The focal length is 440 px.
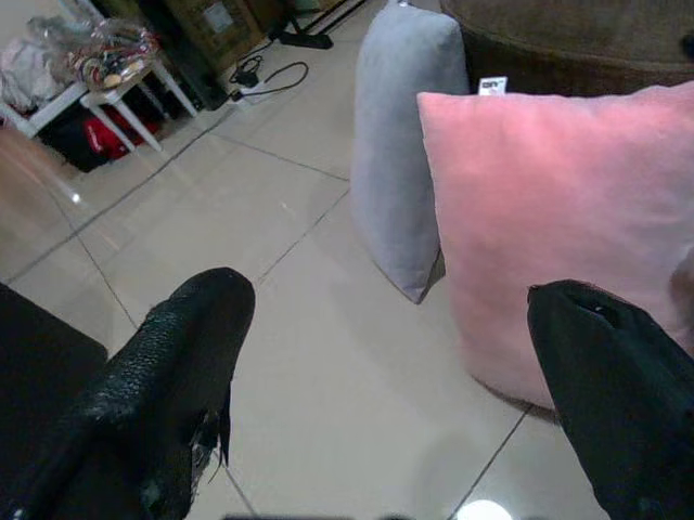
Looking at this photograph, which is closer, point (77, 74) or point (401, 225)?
point (401, 225)

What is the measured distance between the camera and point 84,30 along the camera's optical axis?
4.696ft

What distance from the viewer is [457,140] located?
0.455 metres

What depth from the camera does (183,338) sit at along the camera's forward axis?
69 mm

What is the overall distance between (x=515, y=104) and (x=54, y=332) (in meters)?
0.958

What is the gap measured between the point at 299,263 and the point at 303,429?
0.357 metres

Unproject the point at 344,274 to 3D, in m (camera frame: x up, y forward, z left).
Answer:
(-0.030, 0.871, 0.017)

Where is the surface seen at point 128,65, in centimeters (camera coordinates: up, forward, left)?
(65.7, 149.3, 76.1)

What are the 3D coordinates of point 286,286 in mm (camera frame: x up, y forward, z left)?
(-57, 917, 137)

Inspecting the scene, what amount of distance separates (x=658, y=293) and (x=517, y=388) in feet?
0.763

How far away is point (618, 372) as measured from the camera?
0.235ft

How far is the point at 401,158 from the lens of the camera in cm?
60.3

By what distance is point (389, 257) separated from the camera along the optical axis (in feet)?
2.391

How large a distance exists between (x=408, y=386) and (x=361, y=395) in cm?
7.7

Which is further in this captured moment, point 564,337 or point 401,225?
point 401,225

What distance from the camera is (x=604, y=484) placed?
78 mm

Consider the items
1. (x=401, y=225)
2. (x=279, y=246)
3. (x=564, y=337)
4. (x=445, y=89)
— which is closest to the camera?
(x=564, y=337)

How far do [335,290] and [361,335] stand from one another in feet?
0.399

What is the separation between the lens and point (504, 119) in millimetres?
406

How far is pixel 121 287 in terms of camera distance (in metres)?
1.175

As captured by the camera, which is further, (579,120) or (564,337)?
(579,120)

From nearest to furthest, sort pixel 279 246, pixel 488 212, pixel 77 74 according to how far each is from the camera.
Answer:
pixel 488 212
pixel 279 246
pixel 77 74

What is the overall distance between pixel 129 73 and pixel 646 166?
1.624 metres
